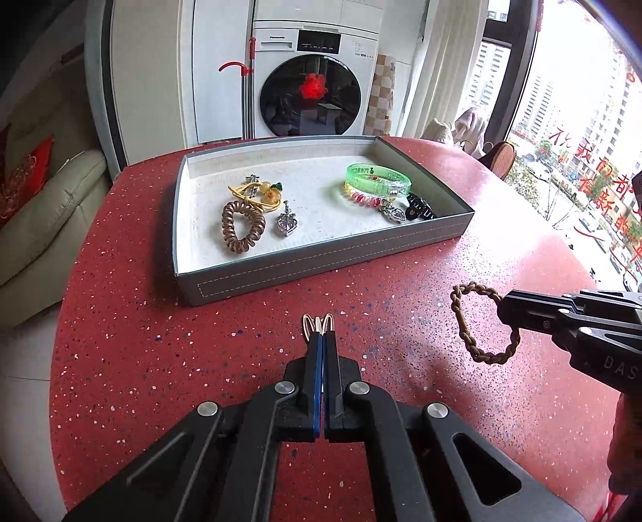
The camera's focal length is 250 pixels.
Prompt: Tell me how far into the scene the surface at (417, 378) sits, measured from the camera. In centimeters, please. A rough figure will do. Leave out the unit.
Response: 15

Prompt: How far is the surface at (380, 299) from where the picture was taken? In centimeters, please. A rough figure will do. Leave out the unit.
Response: 19

Prompt: In this image, is the surface at (403, 107) over 300 centimetres away from the camera? Answer yes or no.
Response: no

Prompt: From the camera's viewpoint, is the surface at (520, 297) closer in than the surface at (301, 79)? Answer yes or no.
Response: yes

